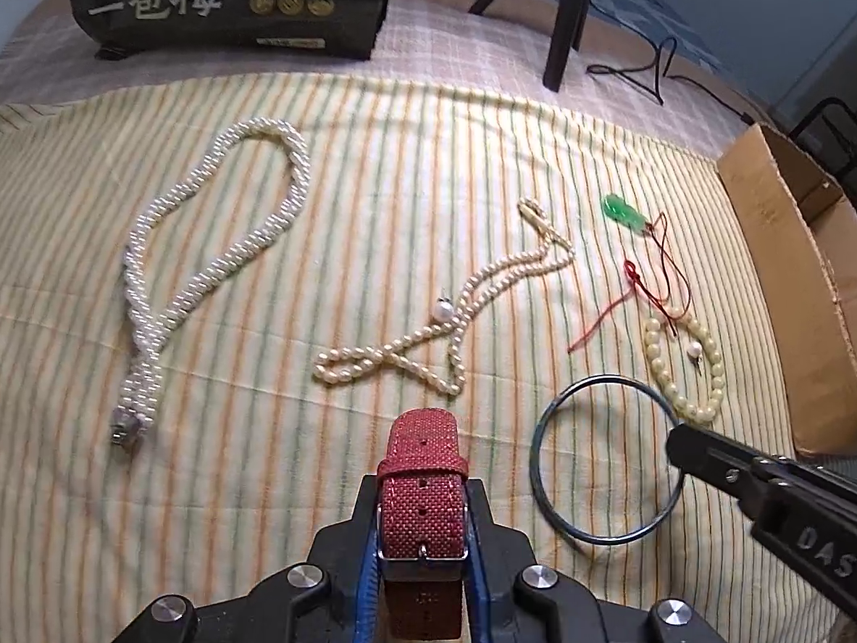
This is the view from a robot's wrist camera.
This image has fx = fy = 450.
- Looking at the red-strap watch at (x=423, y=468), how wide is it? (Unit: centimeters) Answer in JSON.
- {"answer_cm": 2}
